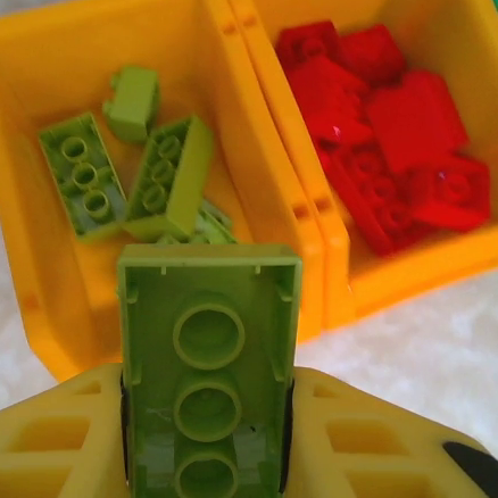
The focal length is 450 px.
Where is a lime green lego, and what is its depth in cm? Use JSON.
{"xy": [209, 310], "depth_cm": 8.5}
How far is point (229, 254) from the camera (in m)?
0.08
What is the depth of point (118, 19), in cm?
20.7
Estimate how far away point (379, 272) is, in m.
0.21
